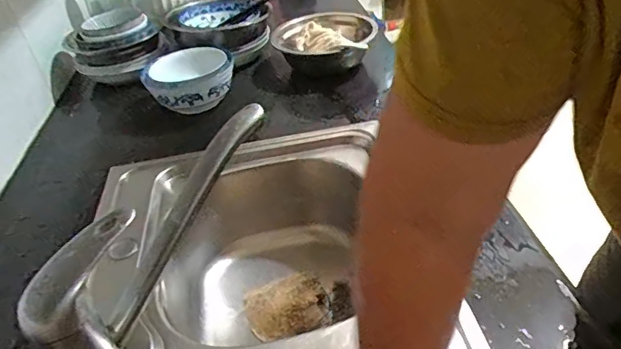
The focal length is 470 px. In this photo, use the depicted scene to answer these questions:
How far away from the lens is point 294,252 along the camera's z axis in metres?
0.728

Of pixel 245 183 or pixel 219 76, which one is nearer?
pixel 245 183

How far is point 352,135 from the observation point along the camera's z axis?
69.0cm

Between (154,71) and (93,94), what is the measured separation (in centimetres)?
19.4

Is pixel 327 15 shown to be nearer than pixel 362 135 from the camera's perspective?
No

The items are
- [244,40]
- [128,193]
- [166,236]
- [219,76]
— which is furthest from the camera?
[244,40]

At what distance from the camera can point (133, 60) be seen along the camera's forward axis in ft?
2.957

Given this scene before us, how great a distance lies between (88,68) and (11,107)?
52.3 cm

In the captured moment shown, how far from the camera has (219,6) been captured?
1000 millimetres

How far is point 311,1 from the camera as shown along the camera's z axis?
132.0 cm

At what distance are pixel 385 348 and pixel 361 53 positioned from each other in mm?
596

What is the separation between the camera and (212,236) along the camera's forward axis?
718 millimetres

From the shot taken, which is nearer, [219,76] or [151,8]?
[219,76]

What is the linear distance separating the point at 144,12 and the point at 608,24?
0.981 m

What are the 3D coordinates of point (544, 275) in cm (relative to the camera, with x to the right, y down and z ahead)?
(22.6, 9.7, 45.6)

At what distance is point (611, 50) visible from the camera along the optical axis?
202 mm

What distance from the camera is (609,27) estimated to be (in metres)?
0.194

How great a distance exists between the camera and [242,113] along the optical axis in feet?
1.504

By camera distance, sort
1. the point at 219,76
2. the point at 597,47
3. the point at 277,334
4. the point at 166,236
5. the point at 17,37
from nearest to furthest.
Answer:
the point at 597,47 < the point at 166,236 < the point at 277,334 < the point at 219,76 < the point at 17,37

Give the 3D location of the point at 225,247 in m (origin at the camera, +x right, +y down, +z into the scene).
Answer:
(-0.130, 0.112, 0.728)

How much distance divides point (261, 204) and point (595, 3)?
1.849 ft

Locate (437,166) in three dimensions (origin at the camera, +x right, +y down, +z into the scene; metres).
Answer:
(0.077, -0.005, 0.289)

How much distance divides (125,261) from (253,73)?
0.520m
